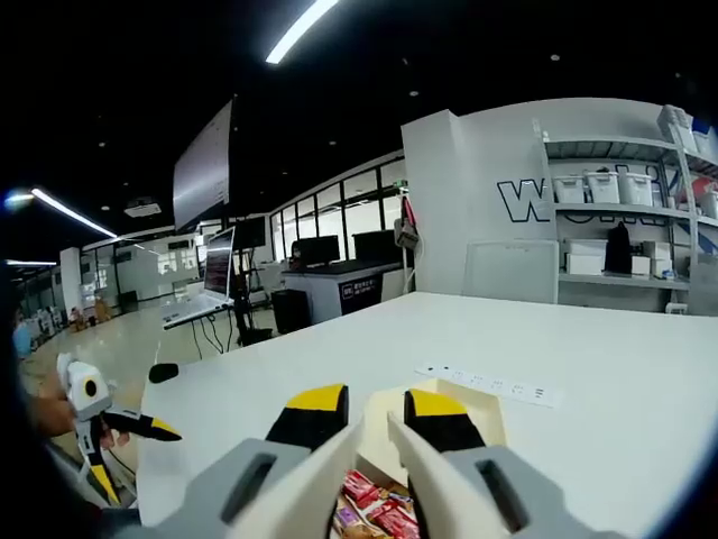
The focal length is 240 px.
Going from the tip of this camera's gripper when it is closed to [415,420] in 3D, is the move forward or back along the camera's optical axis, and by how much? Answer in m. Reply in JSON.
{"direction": "back", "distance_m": 0.048}

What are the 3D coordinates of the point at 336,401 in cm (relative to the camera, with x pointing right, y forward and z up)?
(-1.5, 8.6, -4.9)

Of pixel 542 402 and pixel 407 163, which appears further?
pixel 407 163

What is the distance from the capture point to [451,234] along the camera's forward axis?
7.785 feet

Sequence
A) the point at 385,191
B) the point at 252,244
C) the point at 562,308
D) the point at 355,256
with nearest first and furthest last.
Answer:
1. the point at 562,308
2. the point at 252,244
3. the point at 385,191
4. the point at 355,256

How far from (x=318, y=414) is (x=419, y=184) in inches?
108.34

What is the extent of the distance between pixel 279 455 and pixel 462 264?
2.500m

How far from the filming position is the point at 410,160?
2.513 meters

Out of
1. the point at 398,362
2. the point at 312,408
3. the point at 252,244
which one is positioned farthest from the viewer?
the point at 252,244

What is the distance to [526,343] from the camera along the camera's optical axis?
49.1 centimetres

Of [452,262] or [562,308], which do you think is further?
[452,262]

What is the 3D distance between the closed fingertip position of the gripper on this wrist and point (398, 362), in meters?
0.404

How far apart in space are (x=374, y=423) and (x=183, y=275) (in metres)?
6.371

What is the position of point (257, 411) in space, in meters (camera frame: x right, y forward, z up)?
(-0.206, 0.338, -0.232)

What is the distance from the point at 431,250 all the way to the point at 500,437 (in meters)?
2.455

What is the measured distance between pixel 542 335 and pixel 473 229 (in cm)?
204.0

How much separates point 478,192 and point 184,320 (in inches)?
104.56

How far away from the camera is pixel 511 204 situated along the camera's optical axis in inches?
81.25

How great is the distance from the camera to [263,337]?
2.529m

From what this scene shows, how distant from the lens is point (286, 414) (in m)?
0.072

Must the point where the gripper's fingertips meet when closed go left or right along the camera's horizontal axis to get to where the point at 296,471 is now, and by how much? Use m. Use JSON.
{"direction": "left", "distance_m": 0.031}

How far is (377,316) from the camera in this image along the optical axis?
0.858 meters

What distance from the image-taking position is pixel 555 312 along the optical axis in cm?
63.7

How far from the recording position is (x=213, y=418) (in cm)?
29.8

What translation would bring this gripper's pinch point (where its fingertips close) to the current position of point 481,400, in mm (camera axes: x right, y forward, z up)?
(154, 172, -125)

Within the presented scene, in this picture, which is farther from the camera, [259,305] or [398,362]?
[259,305]

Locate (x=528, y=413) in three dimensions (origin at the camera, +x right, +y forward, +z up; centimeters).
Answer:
(24.2, 26.5, -20.5)
